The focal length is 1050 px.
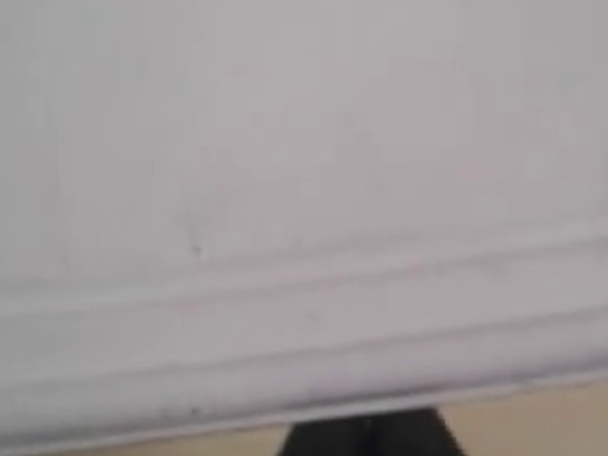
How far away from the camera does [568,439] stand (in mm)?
159

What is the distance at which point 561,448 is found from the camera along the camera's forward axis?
159 mm

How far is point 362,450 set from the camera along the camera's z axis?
0.101 metres

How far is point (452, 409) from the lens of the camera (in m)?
0.162
